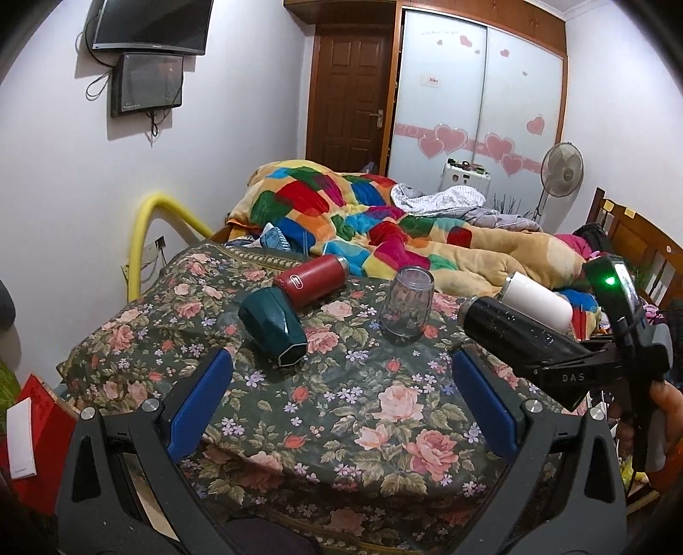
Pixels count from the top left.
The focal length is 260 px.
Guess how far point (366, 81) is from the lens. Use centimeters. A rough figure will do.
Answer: about 217 centimeters
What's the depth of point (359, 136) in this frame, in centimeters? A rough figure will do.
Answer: about 252 centimeters
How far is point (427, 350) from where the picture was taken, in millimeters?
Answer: about 346 millimeters
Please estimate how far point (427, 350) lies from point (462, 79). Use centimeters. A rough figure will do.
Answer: about 222 centimeters
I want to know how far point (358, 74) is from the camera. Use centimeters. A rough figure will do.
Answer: about 215 centimeters
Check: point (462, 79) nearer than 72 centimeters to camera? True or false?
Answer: false
